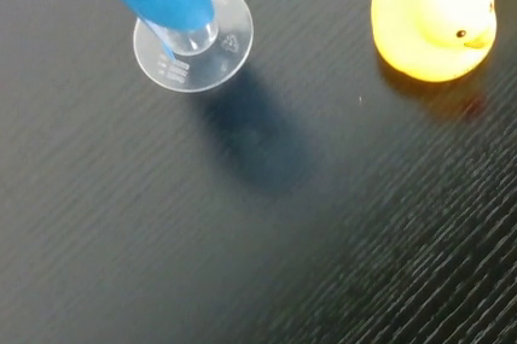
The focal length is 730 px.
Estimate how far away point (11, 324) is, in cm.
30.0
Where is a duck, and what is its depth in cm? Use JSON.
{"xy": [434, 23], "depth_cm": 27.8}
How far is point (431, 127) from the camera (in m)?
0.304
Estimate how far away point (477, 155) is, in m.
0.298
